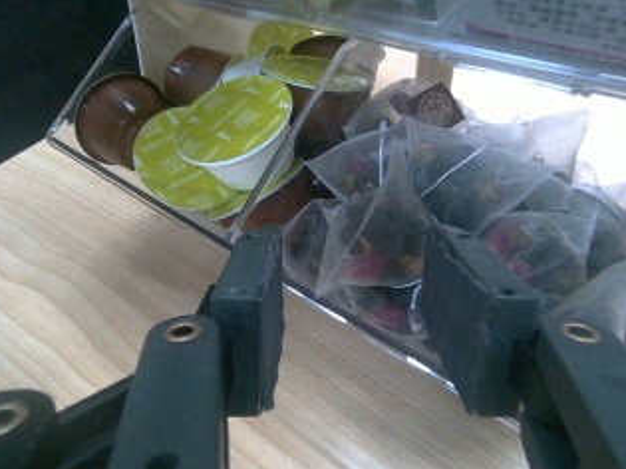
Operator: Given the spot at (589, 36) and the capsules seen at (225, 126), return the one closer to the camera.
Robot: the spot at (589, 36)
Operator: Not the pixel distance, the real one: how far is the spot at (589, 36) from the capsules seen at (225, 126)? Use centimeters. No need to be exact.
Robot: 13 cm
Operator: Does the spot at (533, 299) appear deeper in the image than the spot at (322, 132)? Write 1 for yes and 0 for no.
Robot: 0
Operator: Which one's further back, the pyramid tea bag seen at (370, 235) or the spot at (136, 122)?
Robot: the spot at (136, 122)
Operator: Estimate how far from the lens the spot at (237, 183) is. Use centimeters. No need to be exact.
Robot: 18 cm
